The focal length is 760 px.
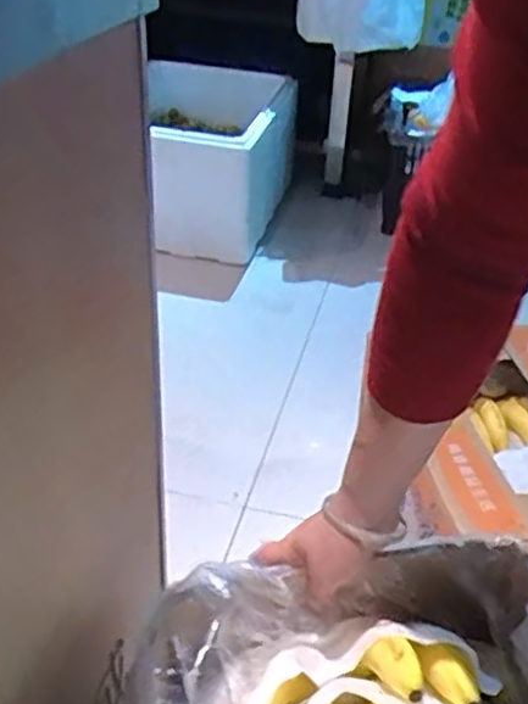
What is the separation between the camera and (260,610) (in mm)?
568

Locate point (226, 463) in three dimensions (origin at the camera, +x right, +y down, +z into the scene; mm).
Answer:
(-64, 192, 1315)

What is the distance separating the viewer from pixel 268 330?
1.748 metres

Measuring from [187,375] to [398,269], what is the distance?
1.095 meters

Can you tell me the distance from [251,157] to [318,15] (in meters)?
0.400

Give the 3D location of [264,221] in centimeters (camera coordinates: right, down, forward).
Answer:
(0.1, -38.4, 221.6)

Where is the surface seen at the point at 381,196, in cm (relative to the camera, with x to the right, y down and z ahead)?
(35.2, -46.7, 225.0)

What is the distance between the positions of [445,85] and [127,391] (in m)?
1.664

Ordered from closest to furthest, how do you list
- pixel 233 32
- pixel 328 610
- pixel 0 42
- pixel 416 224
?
pixel 0 42 < pixel 416 224 < pixel 328 610 < pixel 233 32

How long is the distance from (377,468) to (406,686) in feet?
0.491

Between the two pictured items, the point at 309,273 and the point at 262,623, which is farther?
the point at 309,273

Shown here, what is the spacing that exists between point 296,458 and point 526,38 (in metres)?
1.123

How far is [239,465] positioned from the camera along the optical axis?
4.335 feet

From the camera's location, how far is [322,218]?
224.4 centimetres

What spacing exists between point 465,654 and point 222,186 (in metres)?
1.705

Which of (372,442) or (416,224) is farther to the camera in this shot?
(372,442)

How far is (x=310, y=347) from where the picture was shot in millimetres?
1661

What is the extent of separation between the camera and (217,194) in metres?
2.089

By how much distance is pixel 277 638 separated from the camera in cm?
57.9

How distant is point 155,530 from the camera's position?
703 millimetres

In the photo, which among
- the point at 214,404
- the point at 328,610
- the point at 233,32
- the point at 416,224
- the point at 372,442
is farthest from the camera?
the point at 233,32

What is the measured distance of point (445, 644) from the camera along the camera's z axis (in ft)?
1.826

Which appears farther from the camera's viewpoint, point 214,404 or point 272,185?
point 272,185
